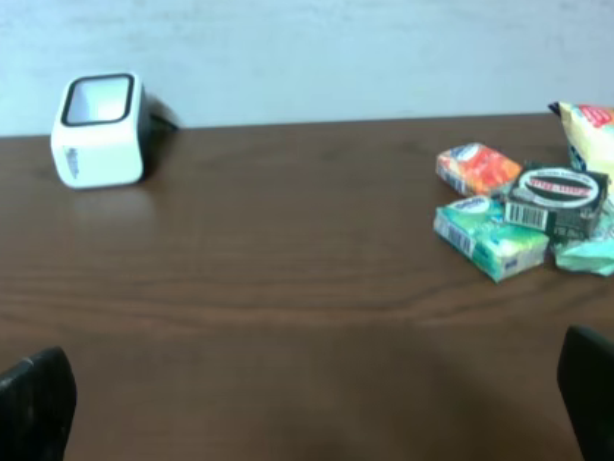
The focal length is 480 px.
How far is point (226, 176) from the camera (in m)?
0.51
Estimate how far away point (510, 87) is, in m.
0.58
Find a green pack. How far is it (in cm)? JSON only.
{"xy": [506, 247], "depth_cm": 35.0}
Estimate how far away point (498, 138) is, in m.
0.55
